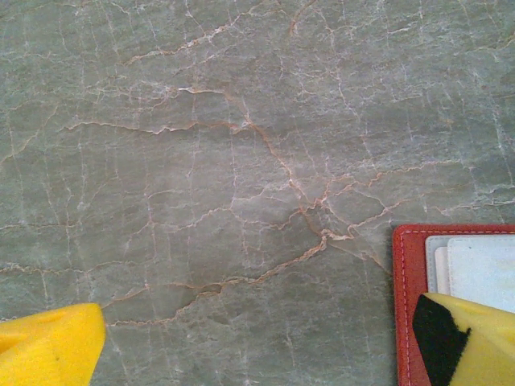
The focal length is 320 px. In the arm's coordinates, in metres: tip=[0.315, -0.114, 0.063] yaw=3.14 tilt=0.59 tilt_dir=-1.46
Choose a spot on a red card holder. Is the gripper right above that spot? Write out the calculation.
Red card holder: pixel (410, 277)
Spot straight below the gripper: (268, 284)
Gap right in the image: about 0.062 m
Gap up in the image: about 0.003 m
Image right, in the arm's axes = (cos(yaw), sin(yaw)) = (cos(3.14), sin(3.14)) = (-1.000, 0.002)
Image up, in the arm's axes = (-sin(yaw), cos(yaw)) = (-0.002, -1.000)
Move = gap right * image right + gap up * image up = 0.062 * (-1.000, 0.002) + 0.003 * (-0.002, -1.000) = (-0.062, -0.003) m
Goal = tip + move = (0.315, -0.114) + (-0.062, -0.003) = (0.253, -0.117) m
Distance to move = sqrt((-0.062)^2 + (-0.003)^2) = 0.062 m
Lined up (within 0.02 m)? 0.062 >= 0.02, so no
